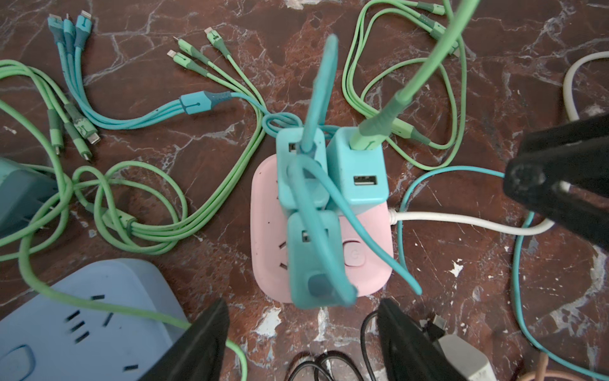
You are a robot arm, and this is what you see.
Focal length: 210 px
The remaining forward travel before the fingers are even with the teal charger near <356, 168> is 1.6 inches.
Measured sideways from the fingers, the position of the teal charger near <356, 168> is 1.1 inches to the right.
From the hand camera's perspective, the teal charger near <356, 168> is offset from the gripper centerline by 1.9 inches up.
